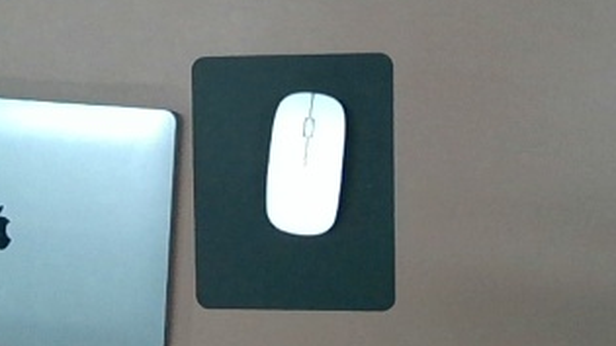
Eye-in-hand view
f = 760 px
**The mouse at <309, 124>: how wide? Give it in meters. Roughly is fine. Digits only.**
0.06

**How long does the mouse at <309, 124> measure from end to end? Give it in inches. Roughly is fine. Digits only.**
4

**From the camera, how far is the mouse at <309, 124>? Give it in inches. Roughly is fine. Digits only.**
24

